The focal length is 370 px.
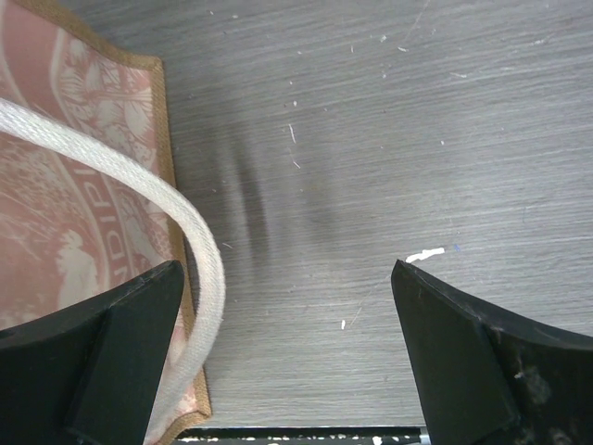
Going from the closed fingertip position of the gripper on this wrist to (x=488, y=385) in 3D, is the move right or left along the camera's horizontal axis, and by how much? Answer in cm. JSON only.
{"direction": "right", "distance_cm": 4.5}

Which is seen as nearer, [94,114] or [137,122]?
[94,114]

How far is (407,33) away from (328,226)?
16.6 cm

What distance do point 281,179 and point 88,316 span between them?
0.785 ft

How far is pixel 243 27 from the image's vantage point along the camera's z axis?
307 millimetres

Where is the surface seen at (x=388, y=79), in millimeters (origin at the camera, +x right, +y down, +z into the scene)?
(78, -119, 292)

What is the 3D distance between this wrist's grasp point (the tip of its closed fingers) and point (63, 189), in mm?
120

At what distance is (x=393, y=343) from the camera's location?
1.025ft

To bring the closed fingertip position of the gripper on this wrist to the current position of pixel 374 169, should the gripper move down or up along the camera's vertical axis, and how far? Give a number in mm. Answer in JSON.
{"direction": "up", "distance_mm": 65}

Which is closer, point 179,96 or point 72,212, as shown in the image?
point 72,212

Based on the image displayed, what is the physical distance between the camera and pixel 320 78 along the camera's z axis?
301mm

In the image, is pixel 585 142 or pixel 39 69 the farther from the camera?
pixel 585 142

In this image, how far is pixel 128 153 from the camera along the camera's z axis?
11.95 inches

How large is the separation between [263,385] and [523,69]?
341mm

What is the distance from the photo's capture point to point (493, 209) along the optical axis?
0.287 metres

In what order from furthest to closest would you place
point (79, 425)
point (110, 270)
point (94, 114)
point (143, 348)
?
point (94, 114)
point (110, 270)
point (143, 348)
point (79, 425)

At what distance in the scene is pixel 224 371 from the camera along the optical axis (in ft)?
1.124

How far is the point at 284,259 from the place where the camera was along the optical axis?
32.1 centimetres

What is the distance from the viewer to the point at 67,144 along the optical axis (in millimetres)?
147

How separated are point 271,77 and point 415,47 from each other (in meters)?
0.118

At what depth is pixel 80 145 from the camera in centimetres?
15.0

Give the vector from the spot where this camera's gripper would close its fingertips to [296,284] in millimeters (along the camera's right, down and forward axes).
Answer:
(6, 33, 172)

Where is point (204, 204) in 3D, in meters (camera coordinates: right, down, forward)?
(-0.079, -0.020, 0.330)

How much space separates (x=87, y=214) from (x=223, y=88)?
17.7 cm

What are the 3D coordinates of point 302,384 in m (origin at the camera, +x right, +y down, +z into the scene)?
(0.010, 0.143, 0.330)

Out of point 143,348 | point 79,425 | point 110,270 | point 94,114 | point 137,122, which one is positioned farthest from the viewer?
point 137,122

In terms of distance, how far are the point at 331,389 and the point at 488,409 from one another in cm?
27.0
